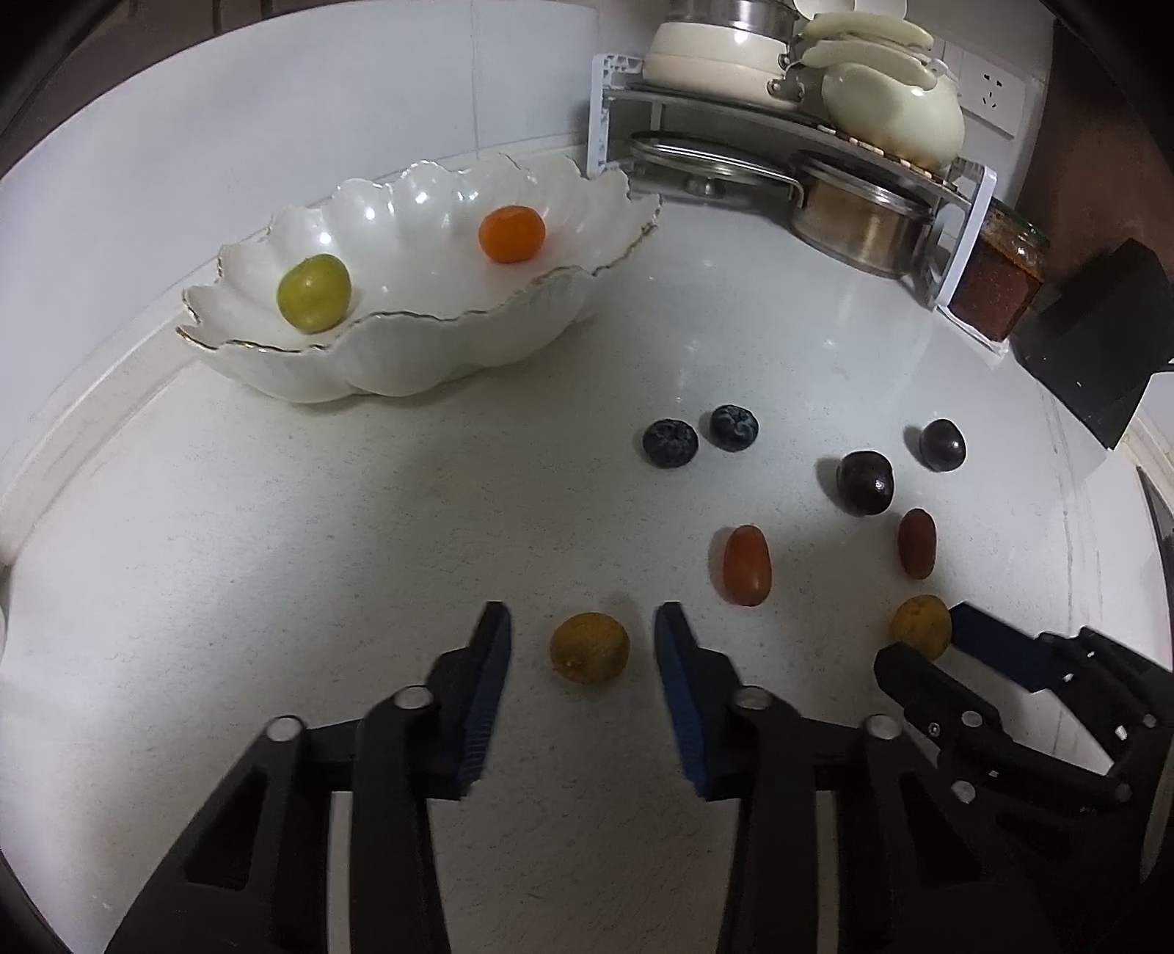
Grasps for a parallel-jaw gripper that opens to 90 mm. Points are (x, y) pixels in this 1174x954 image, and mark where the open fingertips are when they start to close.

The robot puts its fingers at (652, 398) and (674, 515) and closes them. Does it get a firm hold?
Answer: Yes

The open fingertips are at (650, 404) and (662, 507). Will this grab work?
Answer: Yes

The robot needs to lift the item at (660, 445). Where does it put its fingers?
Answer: [[657, 410], [669, 498]]

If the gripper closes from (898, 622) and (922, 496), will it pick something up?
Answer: Yes

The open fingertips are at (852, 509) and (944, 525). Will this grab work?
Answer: No

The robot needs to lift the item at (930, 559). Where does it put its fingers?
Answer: [[866, 565], [946, 533]]

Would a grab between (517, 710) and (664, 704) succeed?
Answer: No

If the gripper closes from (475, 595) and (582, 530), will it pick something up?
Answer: No

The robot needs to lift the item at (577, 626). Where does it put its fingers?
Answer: [[517, 657], [660, 654]]

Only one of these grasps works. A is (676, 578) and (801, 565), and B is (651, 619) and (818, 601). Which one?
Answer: A

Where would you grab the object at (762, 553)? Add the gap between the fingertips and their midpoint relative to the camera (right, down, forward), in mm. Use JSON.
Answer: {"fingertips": [[689, 572], [790, 571]], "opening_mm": 40, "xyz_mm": [58, 27, 154]}

